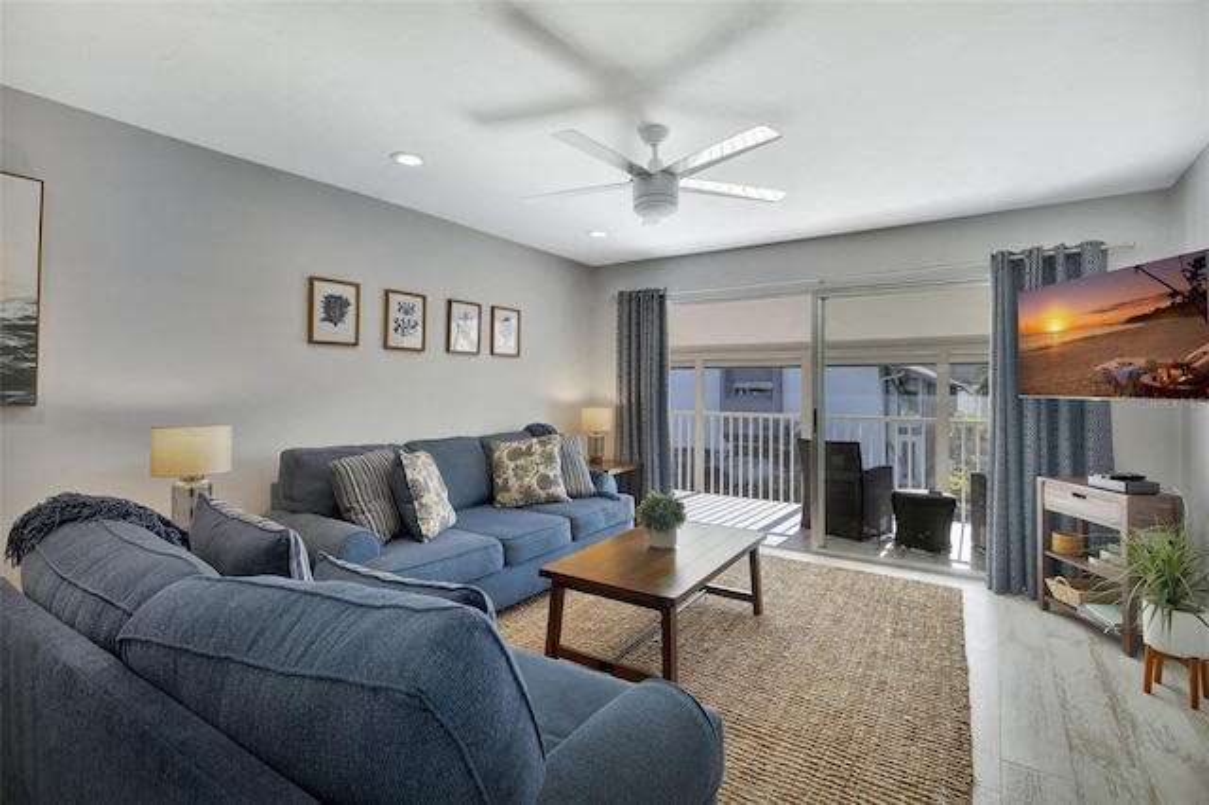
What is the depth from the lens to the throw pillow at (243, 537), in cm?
131.5
